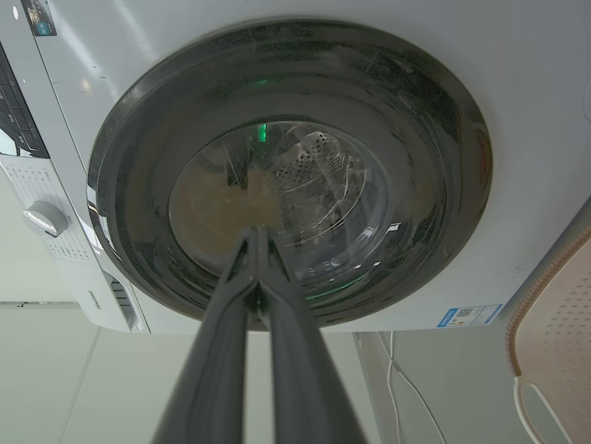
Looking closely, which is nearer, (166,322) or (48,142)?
(48,142)

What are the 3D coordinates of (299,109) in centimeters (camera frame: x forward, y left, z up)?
(30.2, -0.3, 11.1)

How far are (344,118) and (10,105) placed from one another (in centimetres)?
39.8

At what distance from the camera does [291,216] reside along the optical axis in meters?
0.485

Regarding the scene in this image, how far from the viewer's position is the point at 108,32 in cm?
26.4

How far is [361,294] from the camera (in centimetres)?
53.3

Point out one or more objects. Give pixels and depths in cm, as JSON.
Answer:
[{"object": "laundry basket", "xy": [570, 320], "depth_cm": 48.1}]

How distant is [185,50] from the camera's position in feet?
0.891

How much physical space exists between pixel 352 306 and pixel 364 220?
16.0 centimetres

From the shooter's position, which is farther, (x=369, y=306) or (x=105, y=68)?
(x=369, y=306)

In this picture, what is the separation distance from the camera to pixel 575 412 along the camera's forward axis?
461mm

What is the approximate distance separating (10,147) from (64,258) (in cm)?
19.8

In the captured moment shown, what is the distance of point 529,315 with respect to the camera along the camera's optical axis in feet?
1.577

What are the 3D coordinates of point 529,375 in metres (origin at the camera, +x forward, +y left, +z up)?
(0.488, -0.347, -0.230)

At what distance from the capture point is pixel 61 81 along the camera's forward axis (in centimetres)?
29.5

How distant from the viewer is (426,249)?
1.502 feet

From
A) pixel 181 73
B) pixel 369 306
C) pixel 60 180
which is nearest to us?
pixel 181 73

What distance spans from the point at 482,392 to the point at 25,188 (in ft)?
3.333
